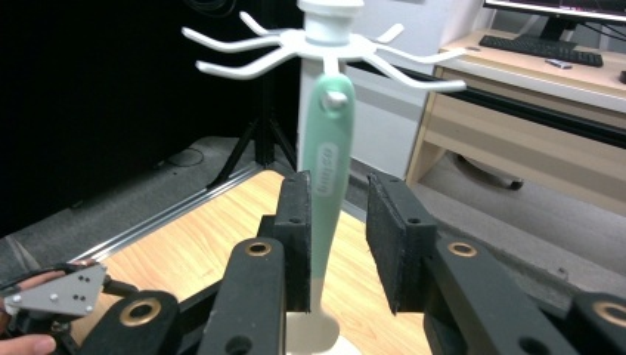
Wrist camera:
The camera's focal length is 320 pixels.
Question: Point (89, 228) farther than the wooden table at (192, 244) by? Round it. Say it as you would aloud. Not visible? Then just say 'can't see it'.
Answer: seventy-six centimetres

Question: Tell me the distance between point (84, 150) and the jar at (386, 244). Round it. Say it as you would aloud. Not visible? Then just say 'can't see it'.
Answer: can't see it

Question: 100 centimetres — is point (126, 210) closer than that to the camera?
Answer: nope

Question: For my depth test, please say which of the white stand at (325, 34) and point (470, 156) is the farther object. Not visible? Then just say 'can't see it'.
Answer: point (470, 156)

